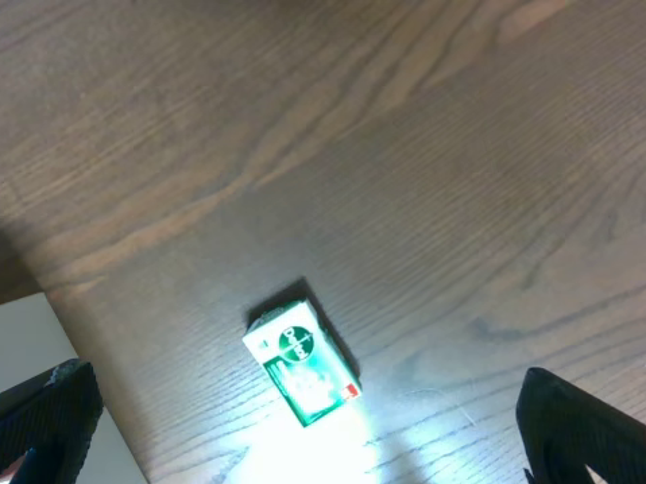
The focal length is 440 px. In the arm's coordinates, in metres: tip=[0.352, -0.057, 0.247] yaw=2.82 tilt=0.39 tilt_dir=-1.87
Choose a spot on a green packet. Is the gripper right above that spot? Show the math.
Green packet: pixel (289, 343)
Going straight down, the gripper lands at: (307, 272)
Offset right in the picture ≈ -0.014 m
Offset up in the picture ≈ -0.050 m
Picture right, in the arm's axes = (cos(yaw), sin(yaw)) = (cos(2.82), sin(2.82)) = (-0.949, 0.316)
Picture up, in the arm's axes = (-sin(yaw), cos(yaw)) = (-0.316, -0.949)
Move = offset right × picture right + offset up × picture up = -0.014 × (-0.949, 0.316) + (-0.050) × (-0.316, -0.949) = (0.029, 0.043) m
New position = tip + move = (0.352, -0.057) + (0.029, 0.043) = (0.381, -0.014) m
Length of the move = √(0.029² + 0.043²) = 0.052 m
Lined up (within 0.02 m)? 0.052 ≥ 0.02, so no
